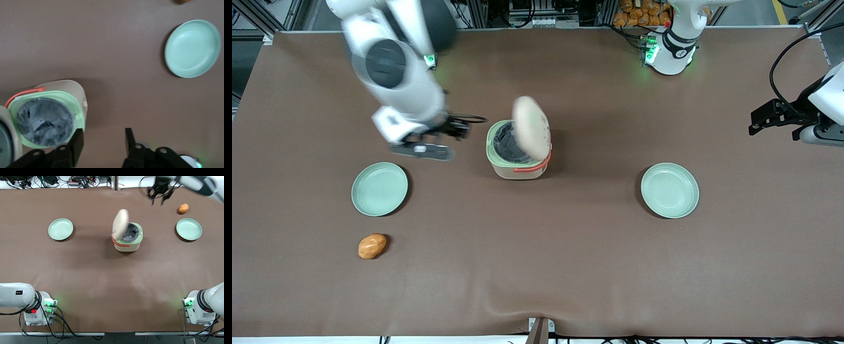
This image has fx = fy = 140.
Which way must you shift to be aligned with the dark inner pot @ 44,120: left or right? Reply in plain English. -> Confirmed: left.
How far forward, along the gripper's axis, is the dark inner pot @ 44,120 from the tips of the jaws? I need it in cm. Reply in plain English. -> Roughly 17.2 centimetres ahead of the tips.
